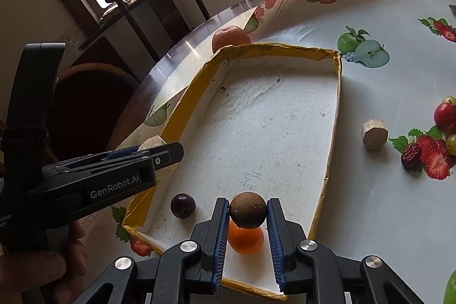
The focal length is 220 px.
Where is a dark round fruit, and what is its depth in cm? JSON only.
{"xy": [182, 205], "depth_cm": 22.0}
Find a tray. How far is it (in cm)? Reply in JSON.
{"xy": [253, 122], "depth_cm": 27.9}
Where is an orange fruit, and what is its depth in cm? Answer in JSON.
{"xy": [231, 34], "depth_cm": 32.5}
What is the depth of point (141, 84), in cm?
52.0
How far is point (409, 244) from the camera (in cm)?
14.7
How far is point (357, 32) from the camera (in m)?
0.296
